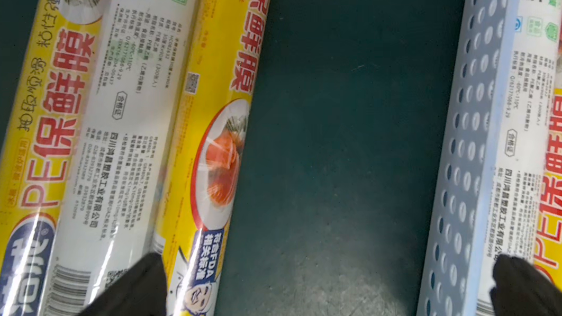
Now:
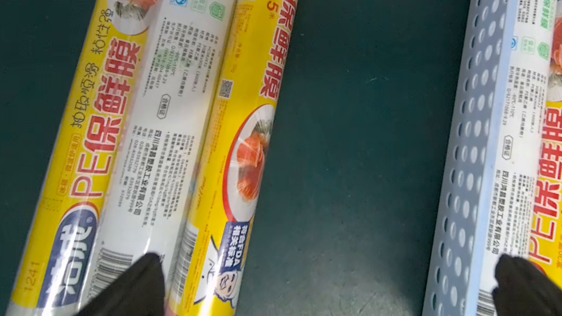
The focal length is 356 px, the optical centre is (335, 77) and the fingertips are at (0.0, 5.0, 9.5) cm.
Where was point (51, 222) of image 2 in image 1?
[0, 236]
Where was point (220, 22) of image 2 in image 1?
[184, 7]
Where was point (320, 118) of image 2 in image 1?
[302, 112]
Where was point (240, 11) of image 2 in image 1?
out of view
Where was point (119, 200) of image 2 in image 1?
[73, 212]
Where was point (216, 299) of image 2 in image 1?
[187, 315]
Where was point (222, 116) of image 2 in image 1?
[188, 114]
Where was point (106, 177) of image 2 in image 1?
[61, 184]
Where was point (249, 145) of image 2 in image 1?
[220, 145]
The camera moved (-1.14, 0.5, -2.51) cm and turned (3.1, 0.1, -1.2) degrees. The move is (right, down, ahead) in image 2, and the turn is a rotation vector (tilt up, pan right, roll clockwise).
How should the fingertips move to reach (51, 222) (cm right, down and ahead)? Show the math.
In image 1: (0, 236)
Lens distortion: small
Without the rotation = (0, 236) rotated by (-3.1, -0.1, 1.2) degrees = (-13, 253)
Disparity in x = -13 − 51 = -64 px
Pixels from centre = -13 − 335 = -348 px
Depth = (focal length × move right − pixels from centre × move ahead) ÷ disparity = (356 × (-1.14) − (-348) × (-2.51)) ÷ (-64) = (-405.84 − 873.48) ÷ (-64) = -1279.32 ÷ (-64) = 20.0 cm
Right of the camera ≈ -16.0 cm
Down from the camera ≈ 7.6 cm
From the fingertips = (right, down, depth) − fingertips = (-16.0, 7.6, 20.0) − (0.0, 5.0, 9.5) = (-16.0, 2.6, 10.5) cm
Between the fingers? no
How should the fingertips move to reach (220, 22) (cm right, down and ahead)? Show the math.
In image 1: (184, 7)
Lens distortion: small
Without the rotation = (184, 7) rotated by (-3.1, -0.1, 1.2) degrees = (186, 24)
Disparity in x = 186 − 220 = -34 px
Pixels from centre = 186 − 335 = -149 px
Depth = (focal length × move right − pixels from centre × move ahead) ÷ disparity = (356 × (-1.14) − (-149) × (-2.51)) ÷ (-34) = (-405.84 − 373.99) ÷ (-34) = -779.83 ÷ (-34) = 22.9 cm
Right of the camera ≈ -7.4 cm
Down from the camera ≈ -3.3 cm
From the fingertips = (right, down, depth) − fingertips = (-7.4, -3.3, 22.9) − (0.0, 5.0, 9.5) = (-7.4, -8.3, 13.4) cm
Between the fingers? no
